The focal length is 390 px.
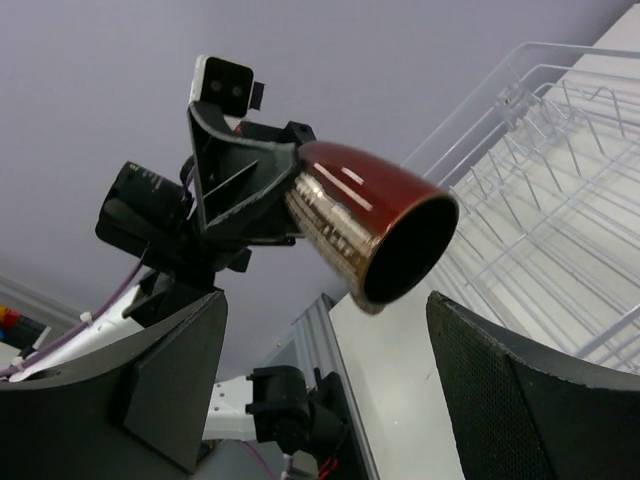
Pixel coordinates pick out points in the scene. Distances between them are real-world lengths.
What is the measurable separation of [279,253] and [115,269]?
28.5cm

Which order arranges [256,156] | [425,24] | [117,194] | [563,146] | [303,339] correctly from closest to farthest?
[256,156], [117,194], [563,146], [425,24], [303,339]

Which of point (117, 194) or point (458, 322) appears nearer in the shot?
point (458, 322)

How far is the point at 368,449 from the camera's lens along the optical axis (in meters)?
0.503

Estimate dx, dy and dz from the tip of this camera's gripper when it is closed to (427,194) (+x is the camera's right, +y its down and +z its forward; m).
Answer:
(0.043, -0.040, 0.015)

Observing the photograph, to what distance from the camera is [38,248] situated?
632 millimetres

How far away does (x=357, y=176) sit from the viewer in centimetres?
18.2

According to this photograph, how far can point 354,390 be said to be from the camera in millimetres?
582

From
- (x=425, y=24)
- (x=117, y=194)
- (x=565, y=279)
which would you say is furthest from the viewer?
(x=425, y=24)

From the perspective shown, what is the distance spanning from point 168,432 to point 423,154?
25.97 inches

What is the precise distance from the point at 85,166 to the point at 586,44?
832 mm

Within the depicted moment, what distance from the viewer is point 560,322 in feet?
1.343

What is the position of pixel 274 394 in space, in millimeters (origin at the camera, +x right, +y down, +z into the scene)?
(-65, 180, 475)

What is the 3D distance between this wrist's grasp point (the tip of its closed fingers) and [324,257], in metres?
0.045

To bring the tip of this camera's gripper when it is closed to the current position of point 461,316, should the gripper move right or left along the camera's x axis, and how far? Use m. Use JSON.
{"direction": "right", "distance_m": 0.040}

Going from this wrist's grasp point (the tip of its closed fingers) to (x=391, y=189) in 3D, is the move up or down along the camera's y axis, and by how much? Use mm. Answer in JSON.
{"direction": "up", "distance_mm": 42}

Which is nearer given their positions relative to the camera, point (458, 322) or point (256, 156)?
point (458, 322)

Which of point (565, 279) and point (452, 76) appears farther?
point (452, 76)

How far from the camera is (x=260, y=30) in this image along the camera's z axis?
55.0cm

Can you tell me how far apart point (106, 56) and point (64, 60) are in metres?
0.053

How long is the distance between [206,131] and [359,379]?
44.8cm

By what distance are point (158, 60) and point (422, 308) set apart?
51.3 centimetres

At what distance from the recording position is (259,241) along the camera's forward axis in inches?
10.45

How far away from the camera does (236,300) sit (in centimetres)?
75.4

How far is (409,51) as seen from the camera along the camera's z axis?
23.70 inches

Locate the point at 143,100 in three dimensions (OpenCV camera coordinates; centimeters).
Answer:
(-26.7, -21.1, 56.4)

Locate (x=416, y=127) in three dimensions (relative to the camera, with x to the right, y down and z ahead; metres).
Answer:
(0.149, -0.200, 0.661)
